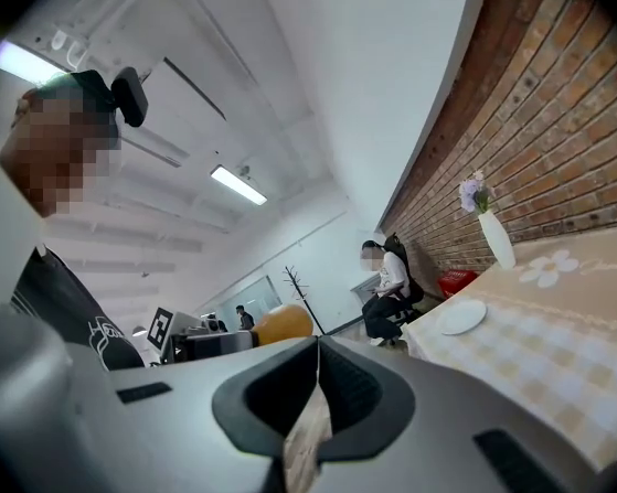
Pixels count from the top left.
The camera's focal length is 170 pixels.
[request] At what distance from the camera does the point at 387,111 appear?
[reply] It's 77.9 cm away.
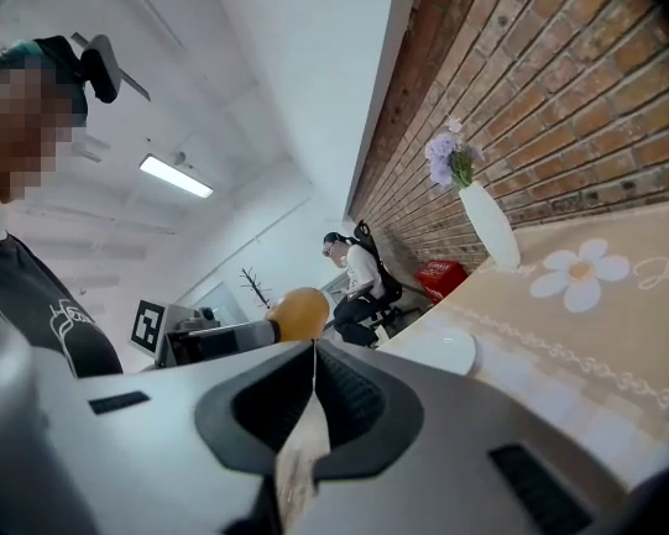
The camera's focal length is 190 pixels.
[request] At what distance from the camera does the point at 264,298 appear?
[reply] It's 320.9 cm away.
